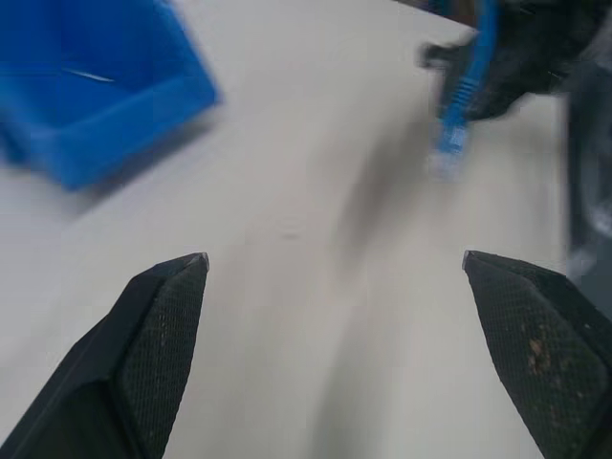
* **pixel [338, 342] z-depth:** 18.6 centimetres
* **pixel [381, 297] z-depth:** 20.7 centimetres
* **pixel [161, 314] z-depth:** 7.1 centimetres
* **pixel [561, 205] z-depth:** 29.3 centimetres
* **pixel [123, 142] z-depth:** 21.1 centimetres
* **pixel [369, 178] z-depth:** 27.1 centimetres
